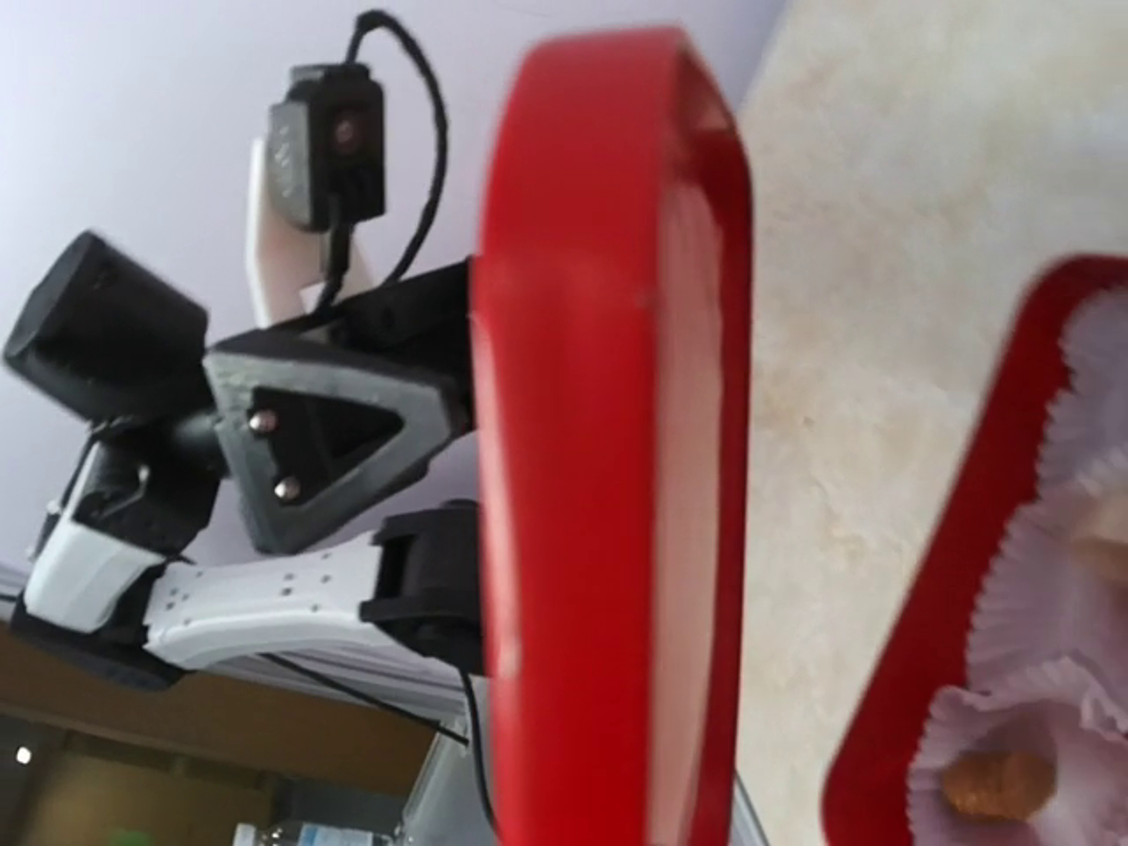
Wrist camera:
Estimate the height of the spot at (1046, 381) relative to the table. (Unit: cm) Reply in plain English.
Its height is 3.9 cm.
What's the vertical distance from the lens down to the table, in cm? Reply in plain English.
The camera is at 23.5 cm.
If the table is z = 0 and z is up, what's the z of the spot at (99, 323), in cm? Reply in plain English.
It's 30.8 cm up.
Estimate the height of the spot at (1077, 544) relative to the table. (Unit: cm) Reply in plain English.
It's 1.6 cm up.
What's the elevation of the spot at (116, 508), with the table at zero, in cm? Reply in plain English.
Its height is 29.4 cm.
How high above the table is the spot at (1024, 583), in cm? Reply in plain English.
It's 1.9 cm up.
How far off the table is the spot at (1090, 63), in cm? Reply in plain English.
It's 0.0 cm up.
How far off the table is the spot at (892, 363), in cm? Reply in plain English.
It's 0.0 cm up.
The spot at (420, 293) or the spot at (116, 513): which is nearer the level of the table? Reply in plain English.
The spot at (420, 293) is lower.
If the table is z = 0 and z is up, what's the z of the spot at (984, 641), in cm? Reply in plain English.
Its height is 2.3 cm.
